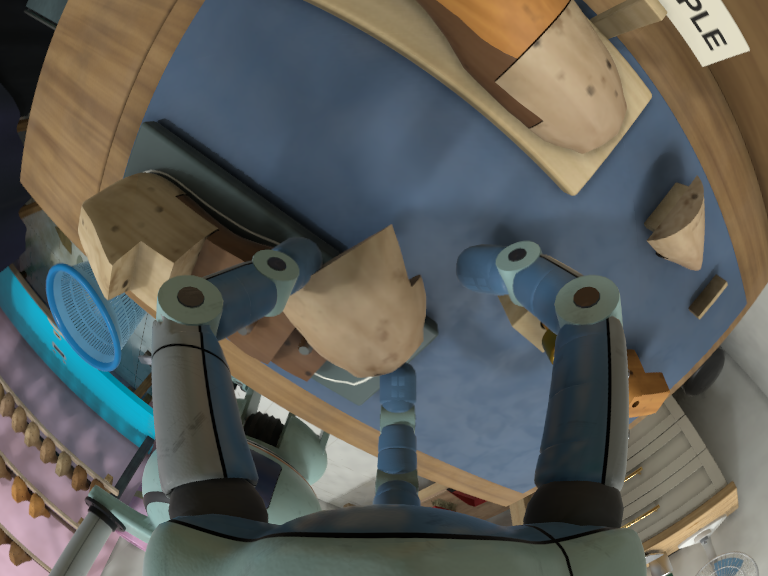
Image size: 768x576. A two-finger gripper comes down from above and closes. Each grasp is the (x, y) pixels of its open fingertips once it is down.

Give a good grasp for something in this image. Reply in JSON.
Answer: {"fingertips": [[680, 323], [727, 268]]}

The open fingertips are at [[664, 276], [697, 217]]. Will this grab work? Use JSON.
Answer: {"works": true}

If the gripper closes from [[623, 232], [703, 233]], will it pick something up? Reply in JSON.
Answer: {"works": true}

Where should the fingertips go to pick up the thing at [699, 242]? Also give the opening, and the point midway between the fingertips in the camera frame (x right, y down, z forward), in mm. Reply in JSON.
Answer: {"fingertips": [[664, 274], [702, 164]], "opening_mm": 81, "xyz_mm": [197, -44, 143]}

